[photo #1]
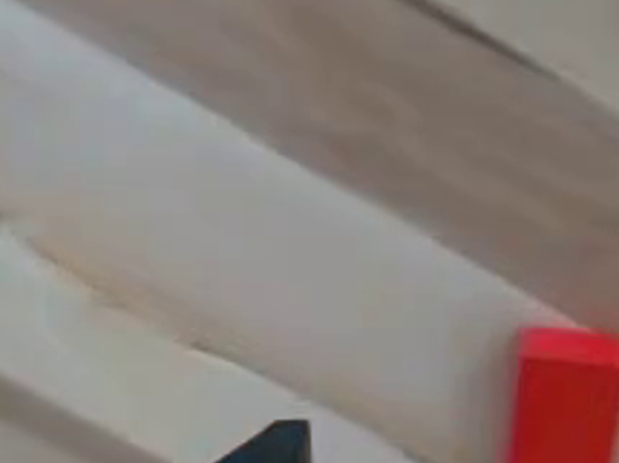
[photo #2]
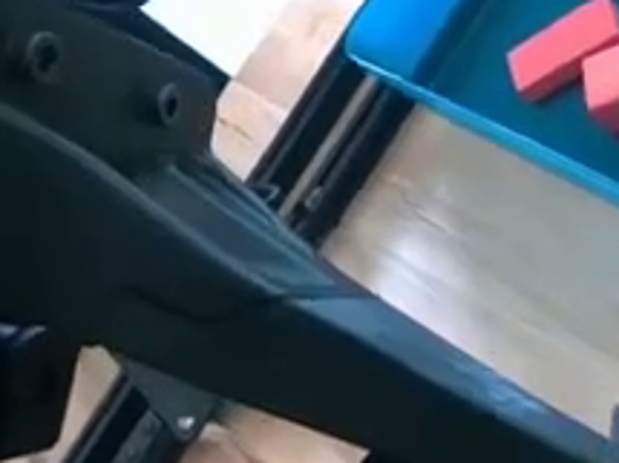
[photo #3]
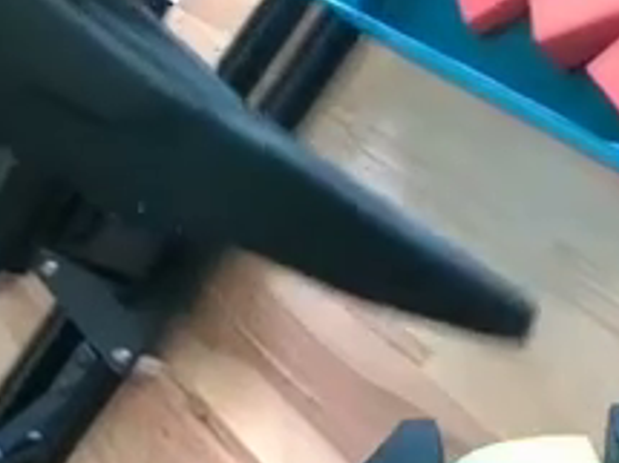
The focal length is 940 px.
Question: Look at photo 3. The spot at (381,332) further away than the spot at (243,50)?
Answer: no

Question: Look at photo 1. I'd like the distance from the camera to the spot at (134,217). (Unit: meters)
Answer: about 0.218 meters

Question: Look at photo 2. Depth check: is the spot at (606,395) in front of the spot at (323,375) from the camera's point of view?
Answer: no

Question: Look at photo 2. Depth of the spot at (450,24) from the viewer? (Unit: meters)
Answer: about 0.553 meters

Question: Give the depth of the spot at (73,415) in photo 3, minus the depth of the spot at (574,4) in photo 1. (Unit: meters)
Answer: 0.384 meters

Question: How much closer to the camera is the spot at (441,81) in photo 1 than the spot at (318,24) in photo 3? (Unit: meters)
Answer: 0.371 meters

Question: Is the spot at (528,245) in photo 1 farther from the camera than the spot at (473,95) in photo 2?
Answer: no

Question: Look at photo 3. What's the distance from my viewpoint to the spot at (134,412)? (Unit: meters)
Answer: about 0.555 meters

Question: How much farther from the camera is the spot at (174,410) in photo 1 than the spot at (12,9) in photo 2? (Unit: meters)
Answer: 0.138 meters

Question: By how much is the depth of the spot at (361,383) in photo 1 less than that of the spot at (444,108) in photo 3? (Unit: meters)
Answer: 0.275 meters

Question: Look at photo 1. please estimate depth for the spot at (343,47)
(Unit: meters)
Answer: about 0.194 meters

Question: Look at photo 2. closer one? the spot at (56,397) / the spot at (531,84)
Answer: the spot at (56,397)

